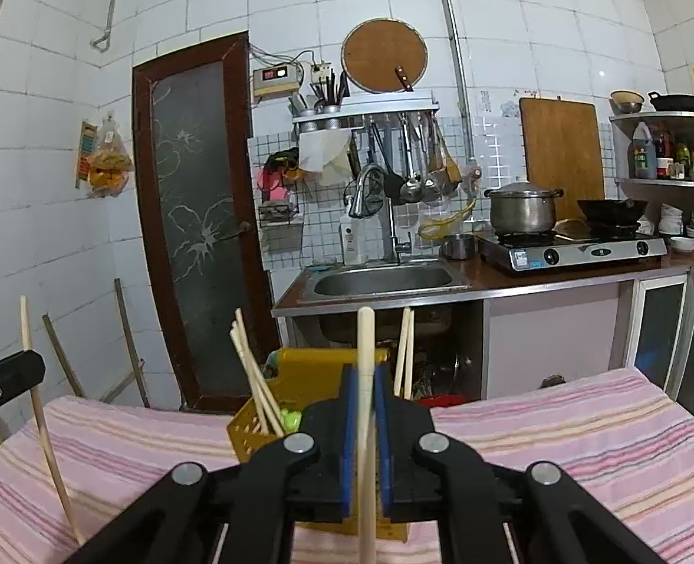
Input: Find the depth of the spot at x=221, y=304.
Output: around 1.71 m
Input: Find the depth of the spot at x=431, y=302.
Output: around 0.99 m
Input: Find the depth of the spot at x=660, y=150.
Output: around 1.17 m
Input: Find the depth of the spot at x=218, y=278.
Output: around 1.68 m
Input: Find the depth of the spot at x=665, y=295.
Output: around 0.96 m
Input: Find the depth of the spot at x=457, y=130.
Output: around 1.41 m
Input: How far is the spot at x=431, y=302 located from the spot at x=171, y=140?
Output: around 1.42 m
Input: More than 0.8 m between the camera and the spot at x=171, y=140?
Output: yes
